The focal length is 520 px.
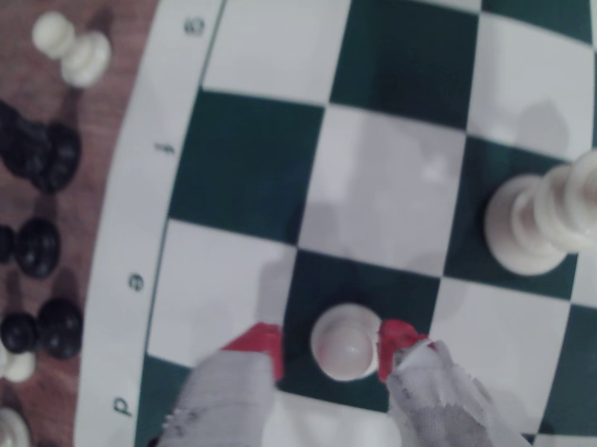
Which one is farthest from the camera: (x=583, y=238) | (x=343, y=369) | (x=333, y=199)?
(x=333, y=199)

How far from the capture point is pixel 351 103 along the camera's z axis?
0.133 m

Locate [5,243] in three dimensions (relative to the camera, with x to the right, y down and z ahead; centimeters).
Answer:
(-8.3, 0.5, 11.9)

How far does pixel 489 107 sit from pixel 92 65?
0.119 meters

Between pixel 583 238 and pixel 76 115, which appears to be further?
pixel 76 115

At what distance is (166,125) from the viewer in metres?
0.140

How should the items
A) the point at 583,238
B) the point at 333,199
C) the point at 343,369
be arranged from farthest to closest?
the point at 333,199 → the point at 343,369 → the point at 583,238

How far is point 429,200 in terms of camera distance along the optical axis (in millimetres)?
128

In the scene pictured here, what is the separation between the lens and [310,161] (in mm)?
133

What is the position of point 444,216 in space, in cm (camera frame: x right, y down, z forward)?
(3.7, -0.2, 12.7)

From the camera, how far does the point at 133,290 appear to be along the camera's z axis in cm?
13.7

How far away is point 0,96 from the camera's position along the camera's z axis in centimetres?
15.5

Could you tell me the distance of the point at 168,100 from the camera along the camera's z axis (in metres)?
0.141

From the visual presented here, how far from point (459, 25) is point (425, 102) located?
0.090ft

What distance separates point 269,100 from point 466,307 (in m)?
0.076

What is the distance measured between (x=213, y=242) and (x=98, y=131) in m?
0.054

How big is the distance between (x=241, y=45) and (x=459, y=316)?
0.096m

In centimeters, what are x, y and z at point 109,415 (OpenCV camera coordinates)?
(-5.8, 5.8, 13.5)

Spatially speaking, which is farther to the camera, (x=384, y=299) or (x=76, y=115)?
(x=76, y=115)

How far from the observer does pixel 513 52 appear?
0.128 meters

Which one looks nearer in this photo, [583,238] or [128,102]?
[583,238]

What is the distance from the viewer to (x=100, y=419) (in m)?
0.135

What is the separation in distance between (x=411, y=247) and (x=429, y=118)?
0.035m
